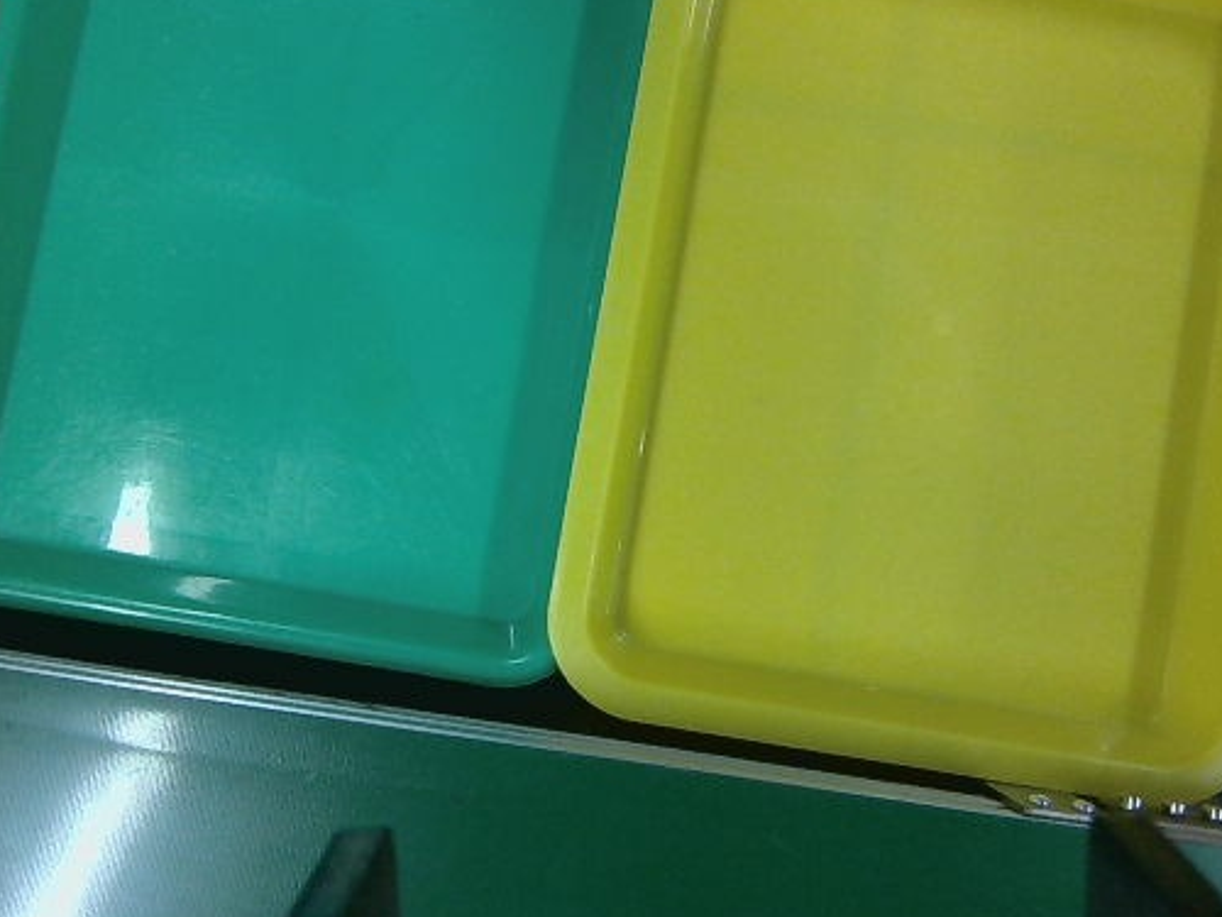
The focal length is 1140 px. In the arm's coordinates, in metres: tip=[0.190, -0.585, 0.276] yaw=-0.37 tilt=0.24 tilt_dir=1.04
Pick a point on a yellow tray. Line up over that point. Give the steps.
Yellow tray: at (961, 289)
Spot straight below the gripper: (661, 687)
Gap right in the image: about 0.121 m
Gap up in the image: about 0.148 m
Image right, in the arm's axes = (cos(yaw), sin(yaw)) = (cos(-0.37), sin(-0.37)) = (0.932, -0.362)
Image up, in the arm's axes = (-sin(yaw), cos(yaw)) = (0.362, 0.932)
Move = gap right * image right + gap up * image up = 0.121 * (0.932, -0.362) + 0.148 * (0.362, 0.932) = (0.166, 0.094) m
Goal = tip + move = (0.190, -0.585) + (0.166, 0.094) = (0.356, -0.491) m
Length of the move = sqrt(0.166^2 + 0.094^2) = 0.191 m
Lined up before moving (within 0.02 m)? 0.191 >= 0.02, so no
